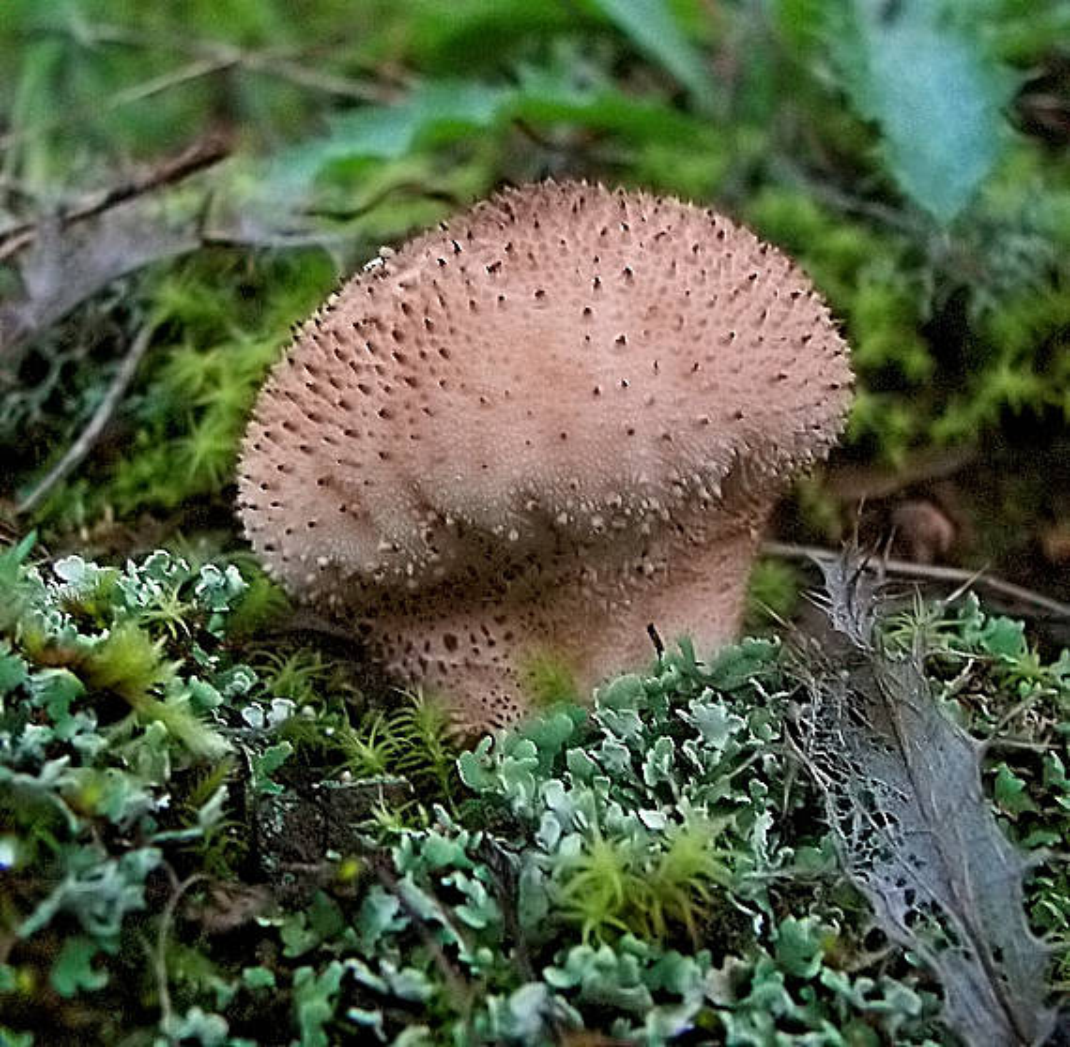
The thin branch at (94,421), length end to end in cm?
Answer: 1.8
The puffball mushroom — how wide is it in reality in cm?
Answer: 3.9
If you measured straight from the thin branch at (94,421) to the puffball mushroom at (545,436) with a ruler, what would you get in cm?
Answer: 5.5
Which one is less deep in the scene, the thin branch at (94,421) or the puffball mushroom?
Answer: puffball mushroom
